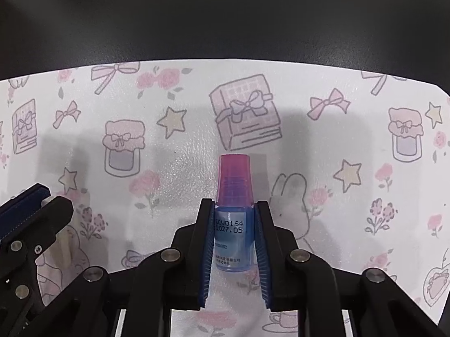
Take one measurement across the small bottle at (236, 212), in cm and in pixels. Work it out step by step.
Actual size ≈ 1.7 cm
Edges: (215, 212), (253, 213)
Size in pixels = √((253 − 215)² + (213 − 212)²) = 38 px
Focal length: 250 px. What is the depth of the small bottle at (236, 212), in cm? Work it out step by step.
Depth = focal length × actual size / size in pixels = 250 × 1.7 / 38 = 11.2 cm
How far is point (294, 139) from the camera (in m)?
0.145
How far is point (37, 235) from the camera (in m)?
0.094
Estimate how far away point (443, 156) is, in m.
0.136
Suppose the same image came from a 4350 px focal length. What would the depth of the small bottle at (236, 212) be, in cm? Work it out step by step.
Depth = focal length × actual size / size in pixels = 4350 × 1.7 / 38 = 194.6 cm
